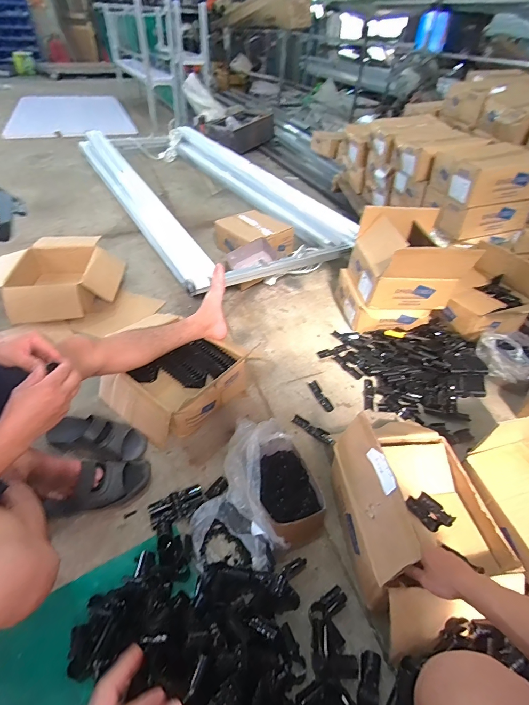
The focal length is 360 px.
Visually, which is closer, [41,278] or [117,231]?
[41,278]

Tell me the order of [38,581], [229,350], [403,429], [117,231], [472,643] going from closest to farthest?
[38,581]
[472,643]
[403,429]
[229,350]
[117,231]

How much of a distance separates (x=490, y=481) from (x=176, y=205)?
2.070 meters

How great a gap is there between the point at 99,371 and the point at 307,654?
78.8cm

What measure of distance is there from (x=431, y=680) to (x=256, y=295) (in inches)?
51.80

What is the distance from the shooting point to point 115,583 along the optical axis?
750mm

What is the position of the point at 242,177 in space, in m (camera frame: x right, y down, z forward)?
(-0.141, -1.145, 2.321)

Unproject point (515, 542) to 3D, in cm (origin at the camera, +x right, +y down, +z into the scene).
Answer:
(50.9, 38.5, 71.9)

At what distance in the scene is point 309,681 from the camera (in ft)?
2.079

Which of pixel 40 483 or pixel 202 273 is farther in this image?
pixel 202 273

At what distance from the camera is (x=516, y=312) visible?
48.81 inches

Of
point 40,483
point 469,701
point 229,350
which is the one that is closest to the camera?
point 469,701

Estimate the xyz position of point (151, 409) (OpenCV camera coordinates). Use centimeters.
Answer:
(-30.7, 15.4, 96.1)

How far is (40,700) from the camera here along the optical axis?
609 mm

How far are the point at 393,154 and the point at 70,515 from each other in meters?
1.866

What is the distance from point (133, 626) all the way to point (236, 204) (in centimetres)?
209.1

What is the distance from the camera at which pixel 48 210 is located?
2.092m

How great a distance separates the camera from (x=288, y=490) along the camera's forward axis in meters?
0.871

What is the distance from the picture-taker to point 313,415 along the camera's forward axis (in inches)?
42.66

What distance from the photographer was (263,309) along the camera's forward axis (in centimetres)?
146.7

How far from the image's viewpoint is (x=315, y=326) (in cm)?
140.5

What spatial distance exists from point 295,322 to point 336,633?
1.000 meters

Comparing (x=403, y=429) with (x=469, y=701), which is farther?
(x=403, y=429)
